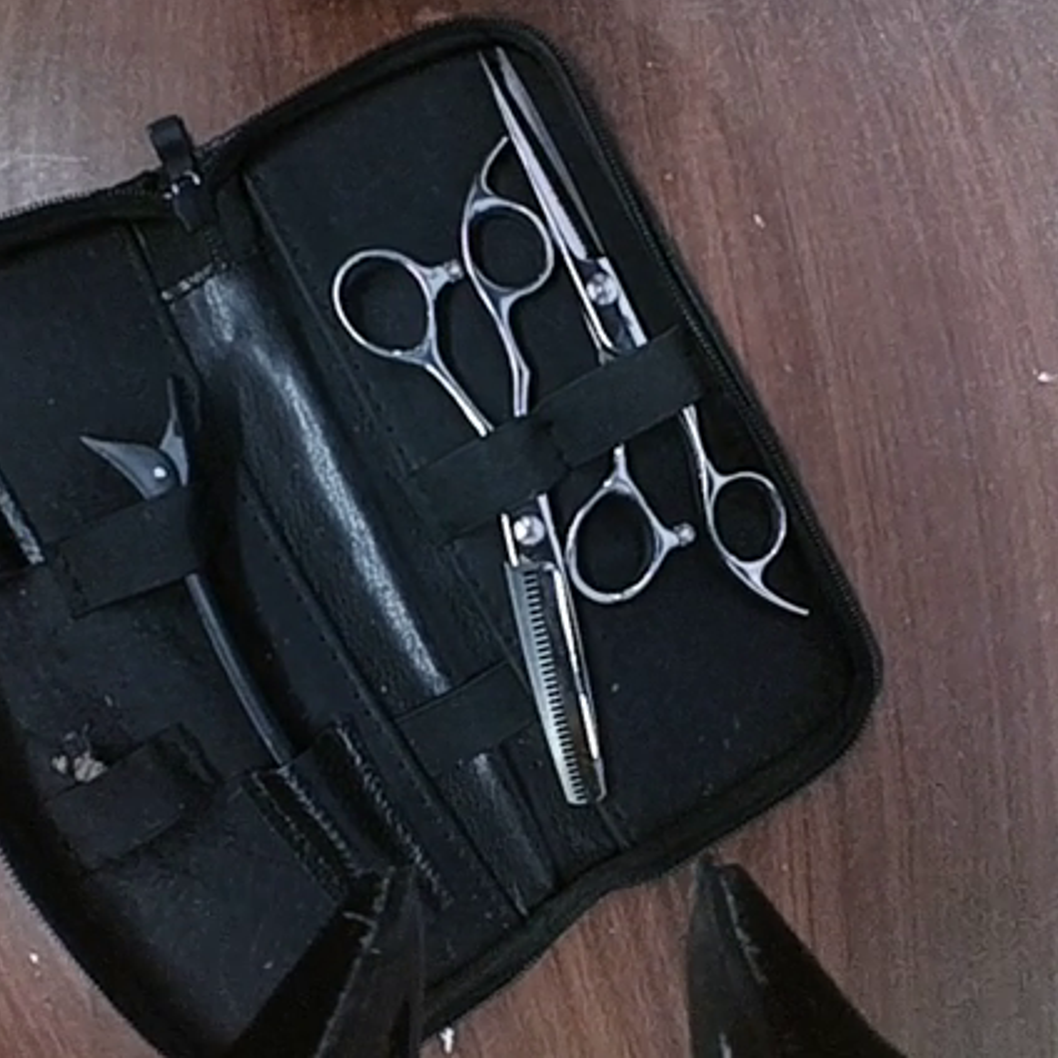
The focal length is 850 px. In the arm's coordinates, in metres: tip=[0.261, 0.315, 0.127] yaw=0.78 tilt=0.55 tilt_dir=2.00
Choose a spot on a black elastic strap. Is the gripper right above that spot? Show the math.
Black elastic strap: at (632, 395)
Going straight down, the gripper lands at: (465, 726)
Error right in the image ≈ 0.041 m
Error up in the image ≈ 0.079 m
Image right, in the arm's axes = (cos(yaw), sin(yaw)) = (cos(0.78), sin(0.78)) = (0.711, 0.703)
Image up, in the arm's axes = (-sin(yaw), cos(yaw)) = (-0.703, 0.711)
Move = error right × image right + error up × image up = 0.041 × (0.711, 0.703) + 0.079 × (-0.703, 0.711) = (-0.026, 0.085) m
Goal = tip + move = (0.261, 0.315) + (-0.026, 0.085) = (0.235, 0.400) m
Length of the move = √((-0.026)² + 0.085²) = 0.089 m
Lined up (within 0.02 m)? 0.089 ≥ 0.02, so no
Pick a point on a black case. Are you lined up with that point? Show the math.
Black case: at (188, 864)
Going straight down, the gripper lands at: (465, 726)
Error right in the image ≈ -0.066 m
Error up in the image ≈ -0.029 m
Image right, in the arm's axes = (cos(yaw), sin(yaw)) = (cos(0.78), sin(0.78)) = (0.711, 0.703)
Image up, in the arm's axes = (-sin(yaw), cos(yaw)) = (-0.703, 0.711)
Move = error right × image right + error up × image up = -0.066 × (0.711, 0.703) + (-0.029) × (-0.703, 0.711) = (-0.027, -0.067) m
Goal = tip + move = (0.261, 0.315) + (-0.027, -0.067) = (0.234, 0.248) m
Length of the move = √((-0.027)² + (-0.067)²) = 0.072 m
Lined up (within 0.02 m)? 0.072 ≥ 0.02, so no
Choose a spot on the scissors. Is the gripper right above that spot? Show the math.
Scissors: at (615, 328)
Going straight down, the gripper lands at: (465, 726)
Error right in the image ≈ 0.037 m
Error up in the image ≈ 0.096 m
Image right, in the arm's axes = (cos(yaw), sin(yaw)) = (cos(0.78), sin(0.78)) = (0.711, 0.703)
Image up, in the arm's axes = (-sin(yaw), cos(yaw)) = (-0.703, 0.711)
Move = error right × image right + error up × image up = 0.037 × (0.711, 0.703) + 0.096 × (-0.703, 0.711) = (-0.041, 0.094) m
Goal = tip + move = (0.261, 0.315) + (-0.041, 0.094) = (0.220, 0.409) m
Length of the move = √((-0.041)² + 0.094²) = 0.103 m
Lined up (within 0.02 m)? 0.103 ≥ 0.02, so no
